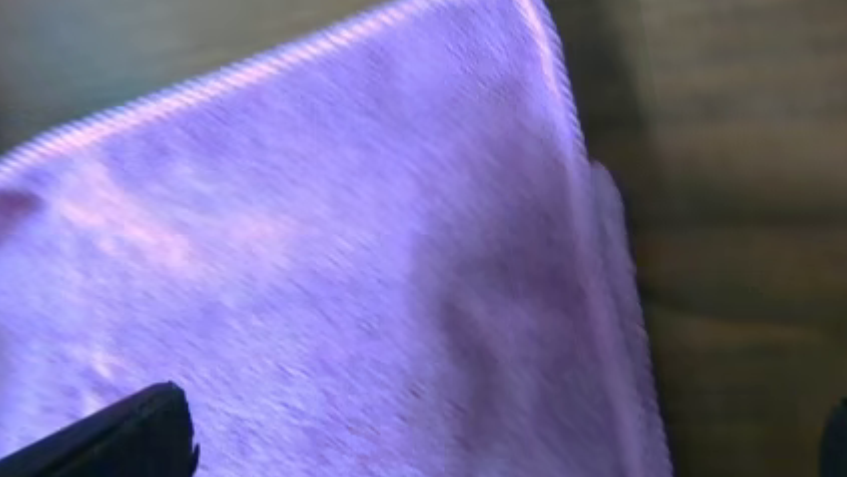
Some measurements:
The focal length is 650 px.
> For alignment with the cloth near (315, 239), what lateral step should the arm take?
51mm left
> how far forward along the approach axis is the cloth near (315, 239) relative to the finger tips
84mm
